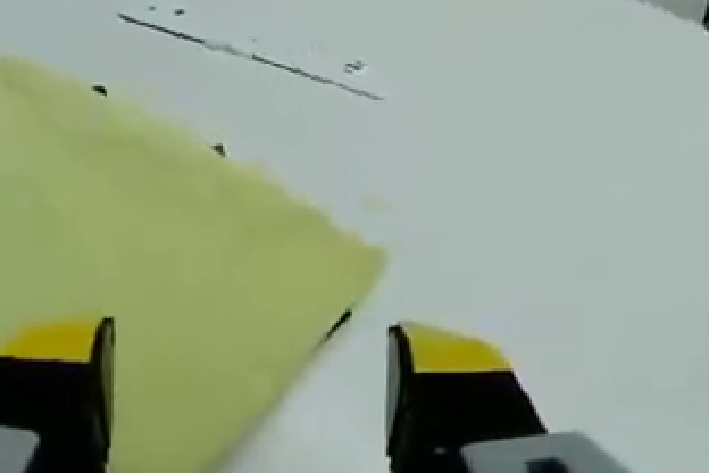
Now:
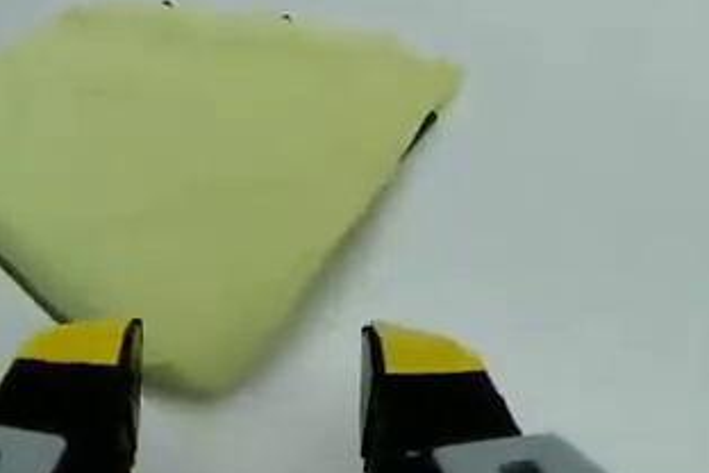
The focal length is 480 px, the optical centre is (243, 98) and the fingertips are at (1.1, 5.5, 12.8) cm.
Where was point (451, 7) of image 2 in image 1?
[394, 168]
